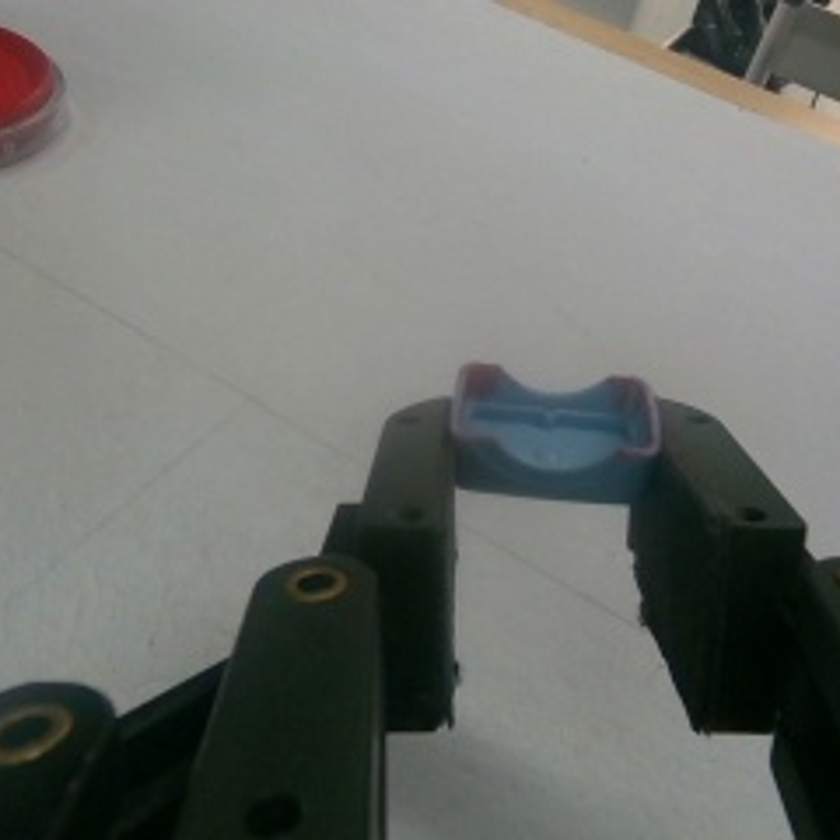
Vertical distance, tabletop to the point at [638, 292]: 0.0 cm.
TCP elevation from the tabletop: 5.6 cm.
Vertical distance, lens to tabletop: 13.9 cm.
